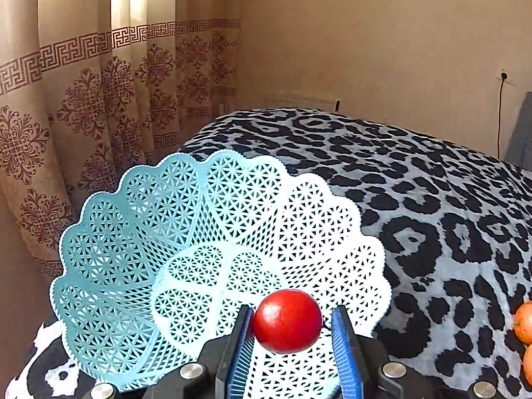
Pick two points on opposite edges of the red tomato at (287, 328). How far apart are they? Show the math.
True size ≈ 2.6 cm
Endpoints: (278, 291), (294, 352)
Apparent size = √((294 − 278)² + (352 − 291)²) = 63 px
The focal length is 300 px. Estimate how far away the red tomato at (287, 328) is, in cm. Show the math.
Depth = focal length × true size / apparent size = 300 × 2.6 / 63 = 12.4 cm
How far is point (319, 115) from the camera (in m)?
0.490
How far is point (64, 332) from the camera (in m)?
0.122
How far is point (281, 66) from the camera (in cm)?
143.9
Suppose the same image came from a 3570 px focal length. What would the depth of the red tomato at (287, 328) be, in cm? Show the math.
Depth = focal length × true size / apparent size = 3570 × 2.6 / 63 = 147.3 cm
